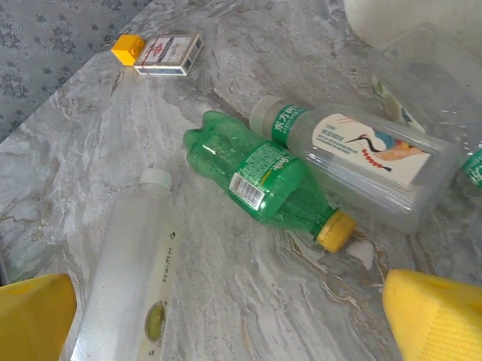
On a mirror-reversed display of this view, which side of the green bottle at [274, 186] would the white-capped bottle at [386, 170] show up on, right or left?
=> left
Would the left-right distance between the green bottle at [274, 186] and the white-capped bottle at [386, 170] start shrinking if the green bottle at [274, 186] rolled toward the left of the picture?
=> no
